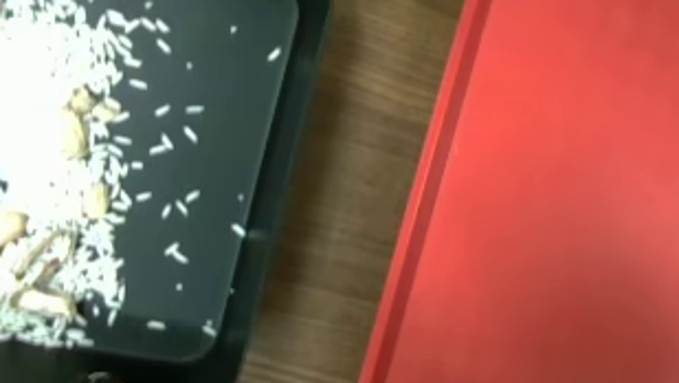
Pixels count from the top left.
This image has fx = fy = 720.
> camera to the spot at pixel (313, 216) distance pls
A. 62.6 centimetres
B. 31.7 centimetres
B.
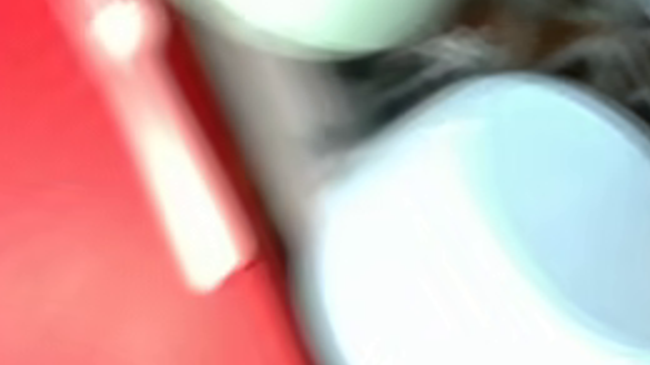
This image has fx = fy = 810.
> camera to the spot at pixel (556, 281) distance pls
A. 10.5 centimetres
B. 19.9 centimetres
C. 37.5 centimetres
B.
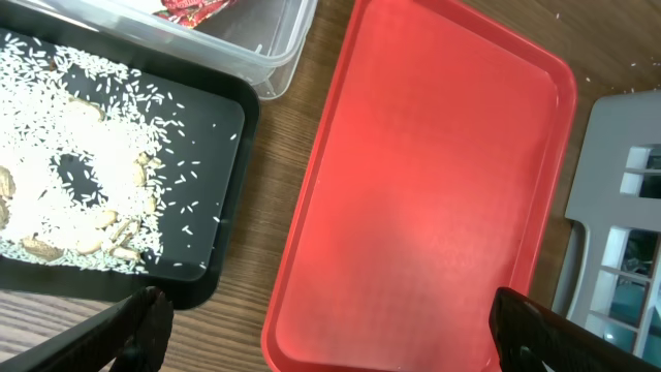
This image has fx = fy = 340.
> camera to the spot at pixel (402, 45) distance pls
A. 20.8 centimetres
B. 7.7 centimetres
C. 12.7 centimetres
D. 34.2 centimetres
D.
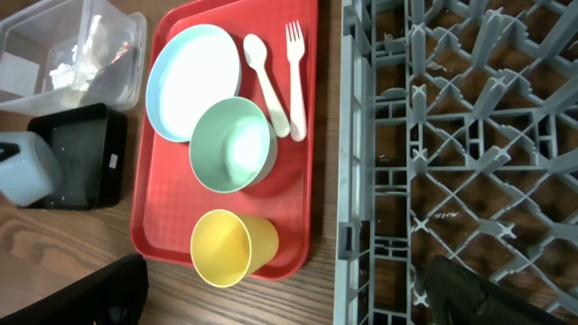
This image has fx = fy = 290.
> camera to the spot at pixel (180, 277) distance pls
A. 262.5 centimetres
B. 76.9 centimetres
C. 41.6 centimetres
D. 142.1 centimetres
C.
